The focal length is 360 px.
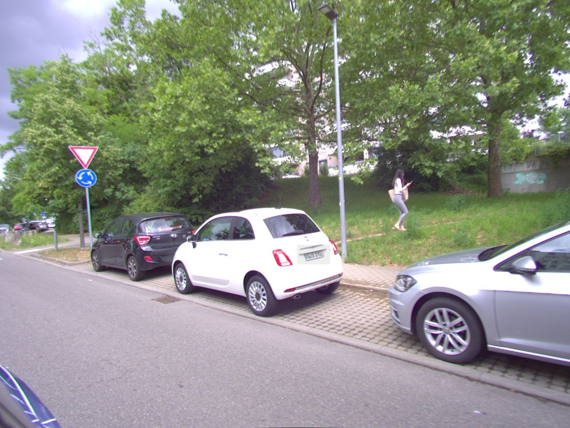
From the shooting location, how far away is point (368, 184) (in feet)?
84.0

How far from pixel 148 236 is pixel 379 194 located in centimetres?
1618

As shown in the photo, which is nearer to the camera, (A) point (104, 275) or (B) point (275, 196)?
(A) point (104, 275)

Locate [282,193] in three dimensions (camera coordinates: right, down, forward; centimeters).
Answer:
(-12, -130, 2335)

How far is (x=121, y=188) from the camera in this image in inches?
817

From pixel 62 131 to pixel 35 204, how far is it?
20.4 meters

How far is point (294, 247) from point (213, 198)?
16.0 metres

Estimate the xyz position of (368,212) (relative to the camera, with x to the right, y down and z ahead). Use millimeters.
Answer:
(3403, -53, 14340)

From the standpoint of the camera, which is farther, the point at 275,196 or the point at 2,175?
the point at 2,175

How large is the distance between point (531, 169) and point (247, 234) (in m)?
27.5

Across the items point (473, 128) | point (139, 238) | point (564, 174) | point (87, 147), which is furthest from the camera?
point (564, 174)

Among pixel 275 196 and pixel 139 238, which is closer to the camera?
pixel 139 238

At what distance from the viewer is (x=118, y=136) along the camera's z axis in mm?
22940

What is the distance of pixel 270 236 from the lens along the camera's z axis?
513 cm

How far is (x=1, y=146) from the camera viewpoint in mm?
35492

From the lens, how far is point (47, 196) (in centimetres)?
2943

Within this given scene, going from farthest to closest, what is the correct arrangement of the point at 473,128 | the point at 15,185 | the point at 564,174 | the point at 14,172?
the point at 14,172 → the point at 15,185 → the point at 564,174 → the point at 473,128

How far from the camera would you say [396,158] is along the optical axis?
22482mm

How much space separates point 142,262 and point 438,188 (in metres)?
20.0

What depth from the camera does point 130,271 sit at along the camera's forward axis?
823 centimetres

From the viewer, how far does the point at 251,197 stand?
2157 cm

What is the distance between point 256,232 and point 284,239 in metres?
0.44

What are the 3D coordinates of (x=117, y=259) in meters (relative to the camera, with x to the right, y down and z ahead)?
(-4.05, 1.08, 8.84)
